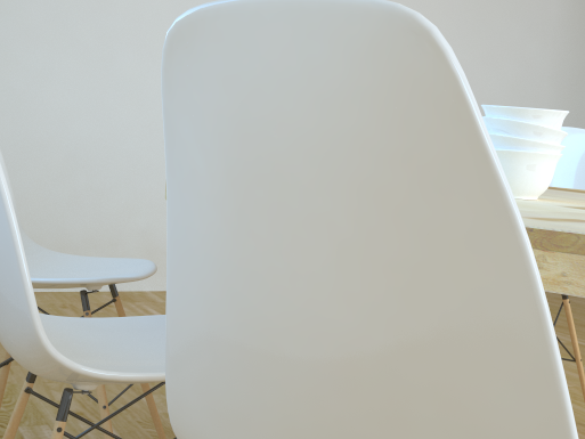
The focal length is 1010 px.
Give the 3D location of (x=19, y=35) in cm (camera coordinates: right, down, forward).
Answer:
(-122, -83, 471)

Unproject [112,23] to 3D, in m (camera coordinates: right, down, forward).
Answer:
(-0.84, -0.92, 4.87)

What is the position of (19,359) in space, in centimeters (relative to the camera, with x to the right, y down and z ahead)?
(-37, 19, 142)

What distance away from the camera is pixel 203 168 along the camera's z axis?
793 millimetres

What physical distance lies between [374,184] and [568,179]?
2.48 meters

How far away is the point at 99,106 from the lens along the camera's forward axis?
16.0 feet

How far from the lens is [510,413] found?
0.68 meters

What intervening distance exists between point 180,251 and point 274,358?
0.14 m

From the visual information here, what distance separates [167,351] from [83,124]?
4.07m

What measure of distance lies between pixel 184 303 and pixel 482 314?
303 mm

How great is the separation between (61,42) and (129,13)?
35 cm

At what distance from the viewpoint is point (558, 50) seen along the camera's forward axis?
5930 mm

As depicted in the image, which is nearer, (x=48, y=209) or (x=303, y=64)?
(x=303, y=64)

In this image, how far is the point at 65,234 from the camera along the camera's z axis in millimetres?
4879

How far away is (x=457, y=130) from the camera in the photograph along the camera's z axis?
639 millimetres

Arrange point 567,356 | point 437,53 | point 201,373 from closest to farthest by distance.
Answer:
1. point 437,53
2. point 201,373
3. point 567,356

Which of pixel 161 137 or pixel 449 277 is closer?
pixel 449 277

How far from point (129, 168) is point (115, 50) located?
56 cm

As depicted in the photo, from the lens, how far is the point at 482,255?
2.16 feet

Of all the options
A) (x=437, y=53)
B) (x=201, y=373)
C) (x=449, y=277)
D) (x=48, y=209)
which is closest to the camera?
(x=437, y=53)

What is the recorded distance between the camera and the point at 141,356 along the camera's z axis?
1.60 meters

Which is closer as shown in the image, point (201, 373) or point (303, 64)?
point (303, 64)

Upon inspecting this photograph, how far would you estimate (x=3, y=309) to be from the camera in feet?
4.54
